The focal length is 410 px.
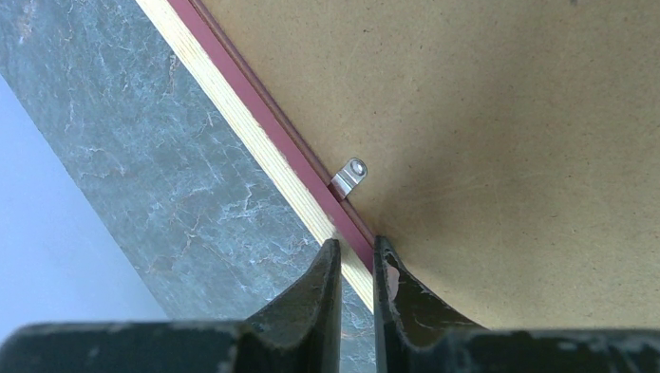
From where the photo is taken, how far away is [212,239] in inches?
10.50

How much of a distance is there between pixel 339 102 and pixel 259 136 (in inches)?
1.61

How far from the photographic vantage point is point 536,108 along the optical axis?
0.107 meters

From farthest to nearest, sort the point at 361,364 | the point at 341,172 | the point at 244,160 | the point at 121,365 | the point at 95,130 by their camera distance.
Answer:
the point at 95,130
the point at 361,364
the point at 244,160
the point at 341,172
the point at 121,365

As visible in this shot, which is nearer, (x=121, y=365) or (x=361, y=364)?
(x=121, y=365)

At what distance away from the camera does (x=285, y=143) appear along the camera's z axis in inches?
6.50

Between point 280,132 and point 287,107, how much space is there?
1.0 centimetres

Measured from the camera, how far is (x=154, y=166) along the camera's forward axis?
26.2 cm

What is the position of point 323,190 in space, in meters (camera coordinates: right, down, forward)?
(-0.002, 0.002, 0.164)

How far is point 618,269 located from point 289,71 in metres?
0.125

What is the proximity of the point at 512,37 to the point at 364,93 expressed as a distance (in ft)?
0.164

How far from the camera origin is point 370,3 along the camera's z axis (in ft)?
0.394

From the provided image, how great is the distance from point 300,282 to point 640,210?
0.302ft

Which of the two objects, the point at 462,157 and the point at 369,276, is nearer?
the point at 462,157

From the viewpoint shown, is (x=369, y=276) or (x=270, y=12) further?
(x=369, y=276)

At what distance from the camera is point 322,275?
4.06 inches

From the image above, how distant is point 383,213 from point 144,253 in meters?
0.290

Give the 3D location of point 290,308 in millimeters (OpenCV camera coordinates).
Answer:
(-8, 25, 84)

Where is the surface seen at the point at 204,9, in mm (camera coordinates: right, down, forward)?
(-47, -66, 159)

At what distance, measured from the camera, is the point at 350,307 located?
20.5cm

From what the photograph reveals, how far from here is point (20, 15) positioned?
10.51 inches

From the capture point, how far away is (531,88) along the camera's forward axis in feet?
0.346

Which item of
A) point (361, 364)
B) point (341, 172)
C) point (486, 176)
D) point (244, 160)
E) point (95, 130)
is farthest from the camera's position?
point (95, 130)
